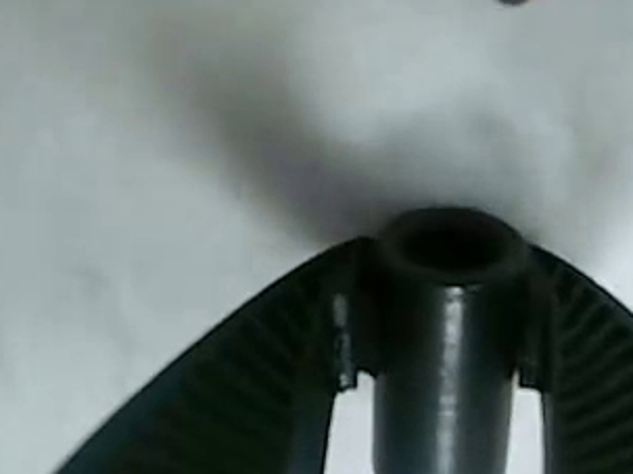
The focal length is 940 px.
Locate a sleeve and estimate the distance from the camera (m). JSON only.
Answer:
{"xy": [448, 418], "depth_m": 0.126}

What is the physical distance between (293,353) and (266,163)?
2.9cm

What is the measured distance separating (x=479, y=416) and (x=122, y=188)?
5.7cm

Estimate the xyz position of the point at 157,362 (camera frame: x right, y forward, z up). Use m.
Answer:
(-0.024, 0.152, -0.019)

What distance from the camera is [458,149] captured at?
0.120 meters

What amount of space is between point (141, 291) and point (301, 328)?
0.039 m

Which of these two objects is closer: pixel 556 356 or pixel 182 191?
pixel 556 356

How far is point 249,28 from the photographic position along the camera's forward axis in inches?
4.59

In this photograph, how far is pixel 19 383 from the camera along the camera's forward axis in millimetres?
161

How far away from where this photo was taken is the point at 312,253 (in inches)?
5.31

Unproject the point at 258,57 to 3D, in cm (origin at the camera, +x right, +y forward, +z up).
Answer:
(-0.7, 11.9, 2.2)

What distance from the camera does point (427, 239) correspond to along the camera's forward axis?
0.124 m

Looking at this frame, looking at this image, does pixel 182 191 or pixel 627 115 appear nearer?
pixel 627 115

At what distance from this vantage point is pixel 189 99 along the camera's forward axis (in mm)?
124

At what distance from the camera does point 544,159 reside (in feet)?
0.386

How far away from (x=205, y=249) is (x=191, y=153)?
0.051 ft

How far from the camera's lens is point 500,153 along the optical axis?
0.119 meters
